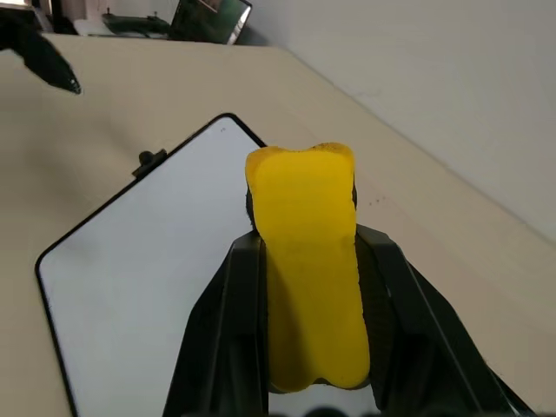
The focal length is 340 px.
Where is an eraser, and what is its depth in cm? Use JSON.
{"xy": [306, 261], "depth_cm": 8.6}
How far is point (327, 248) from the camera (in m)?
0.09
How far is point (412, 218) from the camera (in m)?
0.47
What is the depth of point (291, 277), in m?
0.09
